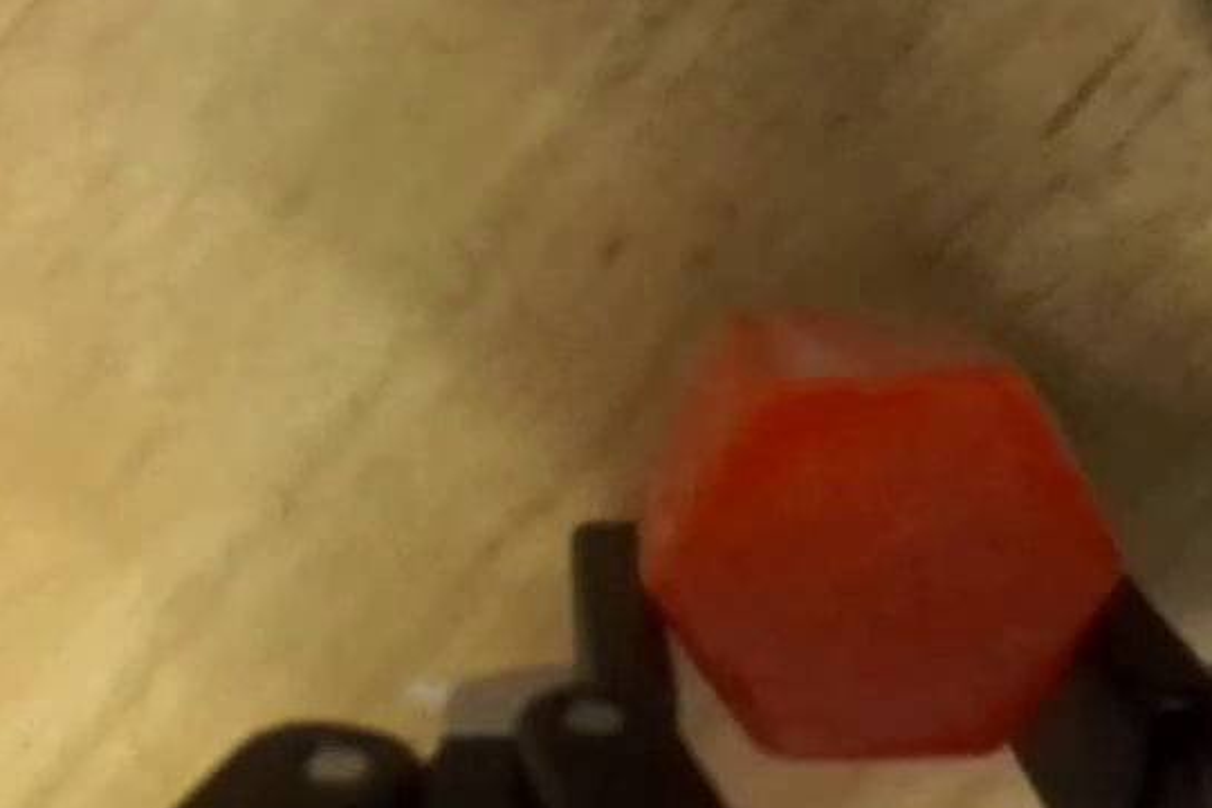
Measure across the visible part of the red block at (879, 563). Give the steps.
Actual size: about 3.9 cm
Opposite edges: (837, 759), (928, 343)
Size in pixels = sqrt((928 - 837)^2 + (759 - 343)^2) = 426 px
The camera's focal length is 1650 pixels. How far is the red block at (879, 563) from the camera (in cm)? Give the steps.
Depth = focal length * actual size / size in pixels = 1650 * 3.9 / 426 = 15.1 cm
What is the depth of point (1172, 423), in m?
0.171
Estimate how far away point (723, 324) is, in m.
0.165
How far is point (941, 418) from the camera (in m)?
0.137
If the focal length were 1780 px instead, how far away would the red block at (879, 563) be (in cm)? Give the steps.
Depth = focal length * actual size / size in pixels = 1780 * 3.9 / 426 = 16.3 cm
